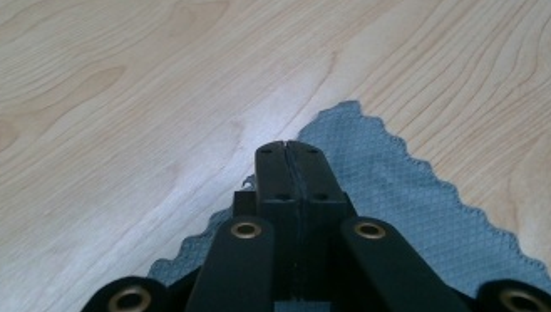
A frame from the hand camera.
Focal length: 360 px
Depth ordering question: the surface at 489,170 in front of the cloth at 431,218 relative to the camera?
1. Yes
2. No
2

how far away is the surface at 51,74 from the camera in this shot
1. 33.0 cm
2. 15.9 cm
2

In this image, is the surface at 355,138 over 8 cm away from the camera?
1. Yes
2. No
1

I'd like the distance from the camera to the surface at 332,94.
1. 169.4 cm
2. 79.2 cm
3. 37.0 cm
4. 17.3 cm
4

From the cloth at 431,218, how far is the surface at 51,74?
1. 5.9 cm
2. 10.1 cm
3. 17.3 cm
3

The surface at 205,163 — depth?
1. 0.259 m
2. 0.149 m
2

